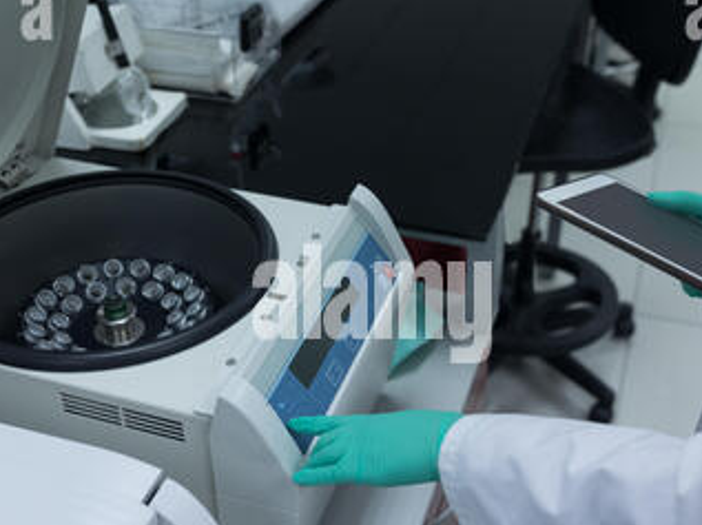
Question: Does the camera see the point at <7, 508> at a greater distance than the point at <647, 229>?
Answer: no

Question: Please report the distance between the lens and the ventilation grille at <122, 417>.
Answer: About 44.0 inches.

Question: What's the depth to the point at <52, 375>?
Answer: 44.4 inches or so.

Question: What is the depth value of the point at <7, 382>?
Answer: Around 44.9 inches.

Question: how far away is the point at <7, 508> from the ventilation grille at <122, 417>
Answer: 5.9 inches or so.

